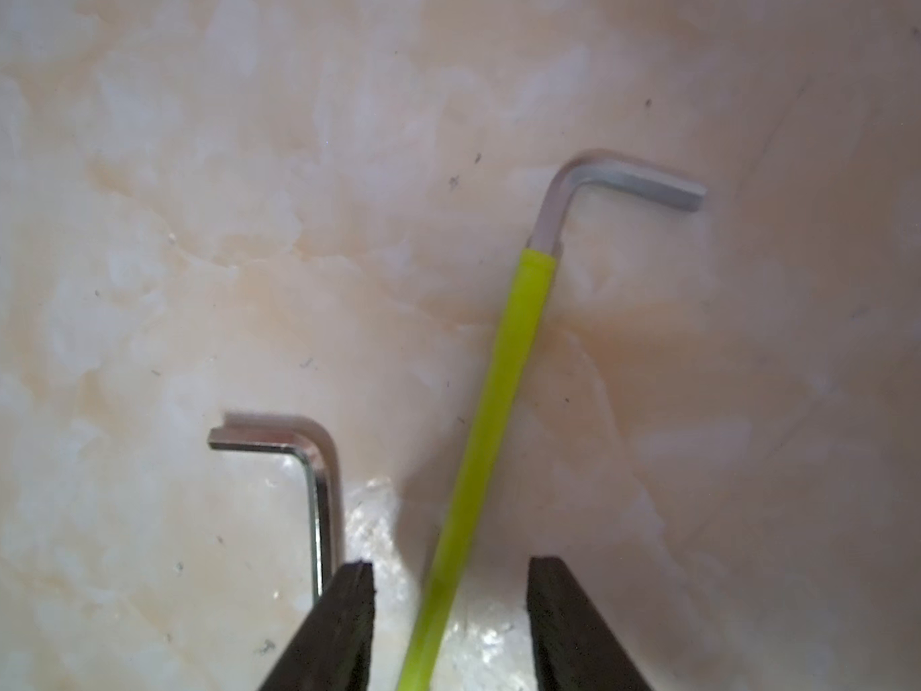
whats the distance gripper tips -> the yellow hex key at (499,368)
47 millimeters
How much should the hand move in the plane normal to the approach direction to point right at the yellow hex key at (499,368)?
right by 12 millimeters and up by 38 millimeters
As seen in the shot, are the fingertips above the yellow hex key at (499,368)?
no
